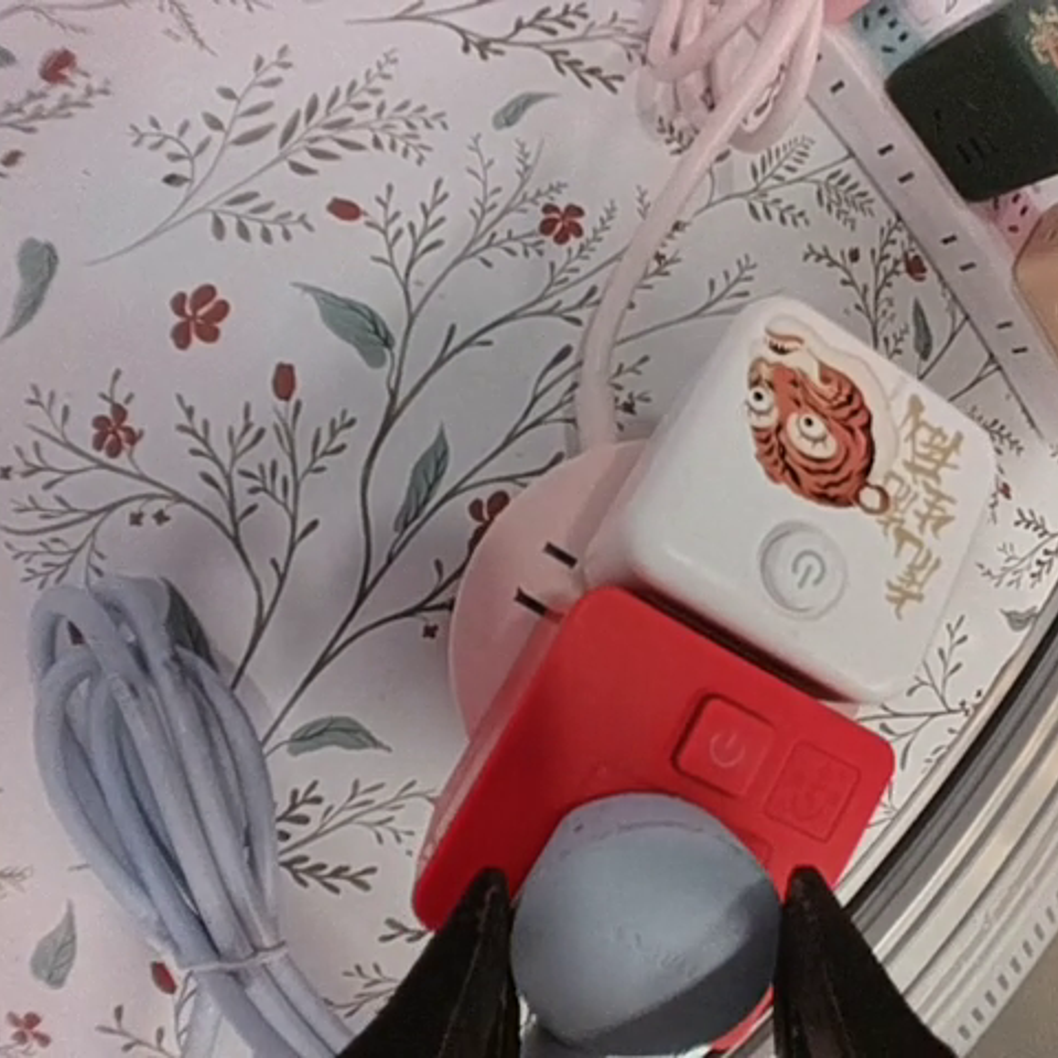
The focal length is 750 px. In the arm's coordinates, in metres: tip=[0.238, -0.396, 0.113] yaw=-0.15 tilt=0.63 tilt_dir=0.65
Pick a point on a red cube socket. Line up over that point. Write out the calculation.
Red cube socket: at (618, 704)
Spot straight below the gripper: (645, 907)
Gap right in the picture ≈ 0.001 m
Gap up in the picture ≈ 0.027 m
Picture right, in the arm's axes = (cos(yaw), sin(yaw)) = (cos(-0.15), sin(-0.15)) = (0.989, -0.149)
Picture up, in the arm's axes = (-sin(yaw), cos(yaw)) = (0.149, 0.989)
Move = gap right × picture right + gap up × picture up = 0.001 × (0.989, -0.149) + 0.027 × (0.149, 0.989) = (0.005, 0.027) m
New position = tip + move = (0.238, -0.396) + (0.005, 0.027) = (0.243, -0.369) m
Distance to move = √(0.005² + 0.027²) = 0.027 m
Already lined up (within 0.02 m)? 0.027 ≥ 0.02, so no
